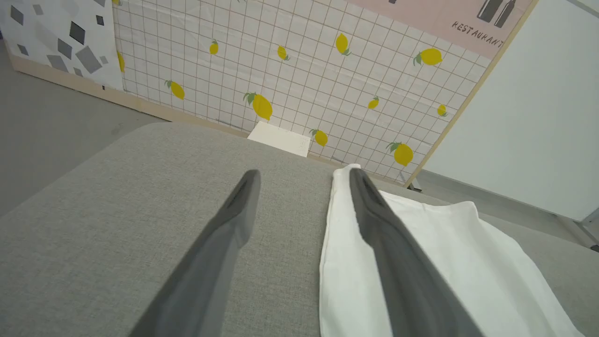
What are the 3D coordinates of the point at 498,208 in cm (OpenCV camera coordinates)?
(106.2, 26.5, 118.3)

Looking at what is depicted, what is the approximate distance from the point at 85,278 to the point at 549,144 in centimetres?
157.8

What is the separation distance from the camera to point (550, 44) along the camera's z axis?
0.794 m

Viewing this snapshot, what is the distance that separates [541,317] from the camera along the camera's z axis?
0.265 meters

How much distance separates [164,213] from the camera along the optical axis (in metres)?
0.251

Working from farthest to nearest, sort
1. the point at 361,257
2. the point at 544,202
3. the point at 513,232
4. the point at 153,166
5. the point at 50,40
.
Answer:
the point at 544,202, the point at 50,40, the point at 513,232, the point at 153,166, the point at 361,257

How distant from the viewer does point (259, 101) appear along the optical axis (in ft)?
2.942

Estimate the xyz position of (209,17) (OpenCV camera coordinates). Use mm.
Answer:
(-295, -473, 754)

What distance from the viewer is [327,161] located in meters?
0.998

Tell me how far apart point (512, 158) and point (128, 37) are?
1.732 meters

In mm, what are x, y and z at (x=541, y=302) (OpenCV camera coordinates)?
(324, 192, 282)

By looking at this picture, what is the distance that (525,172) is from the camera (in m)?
1.100

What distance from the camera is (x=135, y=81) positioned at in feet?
3.019

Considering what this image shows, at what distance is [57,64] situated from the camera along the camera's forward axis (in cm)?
92.5

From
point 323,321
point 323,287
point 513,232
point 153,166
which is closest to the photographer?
point 323,321

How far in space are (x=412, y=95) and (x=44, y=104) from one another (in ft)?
4.813

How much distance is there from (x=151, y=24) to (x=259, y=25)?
0.389m

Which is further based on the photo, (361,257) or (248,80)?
(248,80)

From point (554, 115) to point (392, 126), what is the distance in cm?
74.7

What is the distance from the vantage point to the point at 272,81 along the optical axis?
84.7cm

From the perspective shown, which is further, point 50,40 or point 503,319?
point 50,40

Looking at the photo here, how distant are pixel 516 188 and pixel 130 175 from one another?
1.613 metres

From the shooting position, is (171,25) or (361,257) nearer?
(361,257)
